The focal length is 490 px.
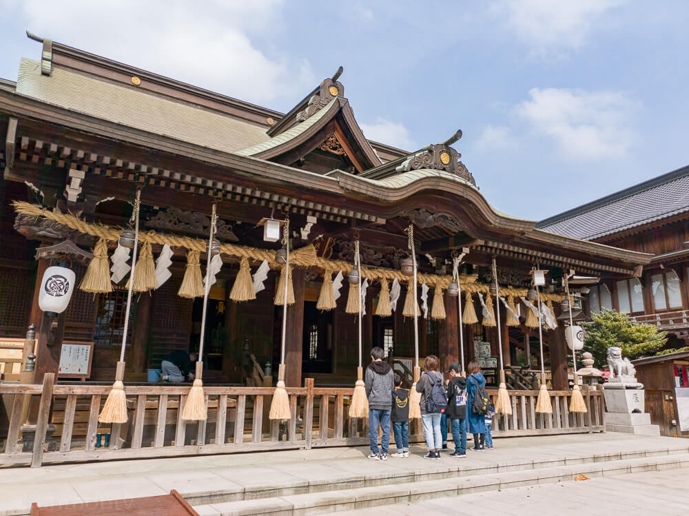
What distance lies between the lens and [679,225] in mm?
24656

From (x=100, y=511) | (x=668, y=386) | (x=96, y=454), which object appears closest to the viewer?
(x=100, y=511)

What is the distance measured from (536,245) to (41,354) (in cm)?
973

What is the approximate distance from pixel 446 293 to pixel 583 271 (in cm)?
451

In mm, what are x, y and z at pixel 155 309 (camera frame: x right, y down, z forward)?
(-4242, 1159, 11047)

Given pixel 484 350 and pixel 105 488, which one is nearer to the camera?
pixel 105 488

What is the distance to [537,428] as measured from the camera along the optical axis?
11.6 meters

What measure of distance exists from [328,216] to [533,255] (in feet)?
17.5

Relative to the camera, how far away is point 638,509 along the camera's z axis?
5.80 meters

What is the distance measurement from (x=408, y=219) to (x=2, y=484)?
7.41 metres

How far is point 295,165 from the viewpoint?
11805 millimetres

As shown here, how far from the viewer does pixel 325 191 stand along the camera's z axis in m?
8.23

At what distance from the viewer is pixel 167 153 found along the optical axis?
6.88 meters

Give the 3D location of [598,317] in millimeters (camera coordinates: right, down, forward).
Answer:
(11720, 2735, 22734)

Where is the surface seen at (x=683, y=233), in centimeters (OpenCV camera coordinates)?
(1691, -120, 2455)

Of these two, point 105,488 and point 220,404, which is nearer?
point 105,488

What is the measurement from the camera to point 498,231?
394 inches

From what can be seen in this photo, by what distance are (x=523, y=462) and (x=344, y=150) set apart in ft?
26.6

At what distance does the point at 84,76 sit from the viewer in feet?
44.2

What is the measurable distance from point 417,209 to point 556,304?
6.29 m

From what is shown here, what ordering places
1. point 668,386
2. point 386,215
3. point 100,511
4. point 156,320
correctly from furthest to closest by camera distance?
point 668,386, point 156,320, point 386,215, point 100,511

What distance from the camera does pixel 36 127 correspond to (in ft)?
19.9

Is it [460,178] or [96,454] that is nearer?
[96,454]
